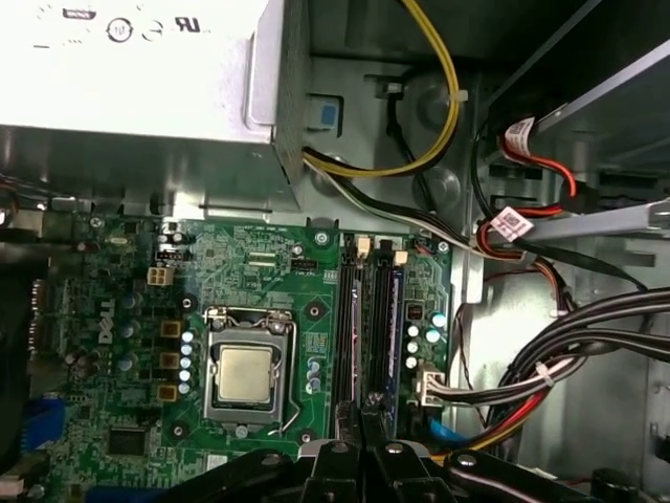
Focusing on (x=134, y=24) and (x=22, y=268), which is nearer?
(x=134, y=24)

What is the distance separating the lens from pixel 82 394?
0.790 feet

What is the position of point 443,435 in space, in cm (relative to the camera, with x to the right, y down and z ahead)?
(5.7, 9.2, 21.4)

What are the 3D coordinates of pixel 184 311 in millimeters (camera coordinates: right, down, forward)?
(-87, 32, 243)

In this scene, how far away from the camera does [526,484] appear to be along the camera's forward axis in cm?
8.8

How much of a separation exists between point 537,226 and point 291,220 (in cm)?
13.8

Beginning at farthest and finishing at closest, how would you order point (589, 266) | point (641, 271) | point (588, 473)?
point (588, 473)
point (641, 271)
point (589, 266)

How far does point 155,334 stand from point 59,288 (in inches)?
2.47

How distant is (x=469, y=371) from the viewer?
262 millimetres

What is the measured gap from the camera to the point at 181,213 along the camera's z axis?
0.249 meters

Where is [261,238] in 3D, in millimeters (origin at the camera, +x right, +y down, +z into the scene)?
(-43, -11, 246)

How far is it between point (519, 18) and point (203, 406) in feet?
0.871

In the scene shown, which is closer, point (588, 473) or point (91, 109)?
point (91, 109)

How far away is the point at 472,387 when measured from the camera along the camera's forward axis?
0.260 m

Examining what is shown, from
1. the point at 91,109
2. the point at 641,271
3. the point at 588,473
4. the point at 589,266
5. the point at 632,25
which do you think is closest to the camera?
the point at 91,109

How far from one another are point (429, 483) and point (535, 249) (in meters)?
0.132

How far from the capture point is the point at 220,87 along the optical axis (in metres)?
0.104

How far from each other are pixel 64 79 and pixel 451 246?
0.206m

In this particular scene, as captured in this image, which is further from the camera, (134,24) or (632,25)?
(632,25)

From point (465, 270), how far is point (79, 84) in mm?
217

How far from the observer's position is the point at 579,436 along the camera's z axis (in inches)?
10.55

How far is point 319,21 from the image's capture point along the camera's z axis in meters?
0.219

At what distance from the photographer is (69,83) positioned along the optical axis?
10.3cm
